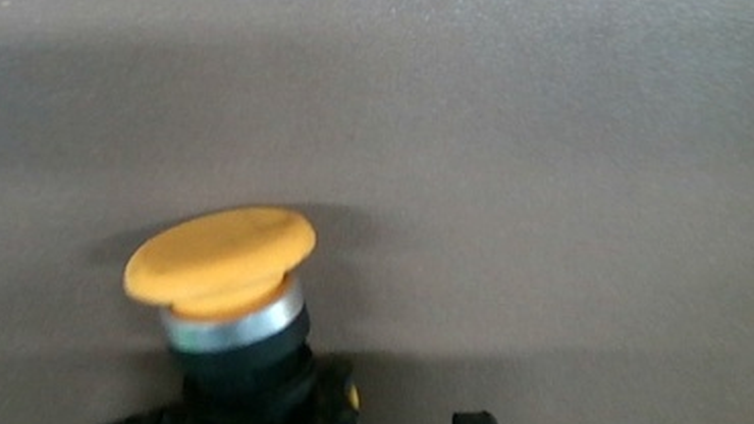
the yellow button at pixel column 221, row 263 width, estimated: 3.8 cm
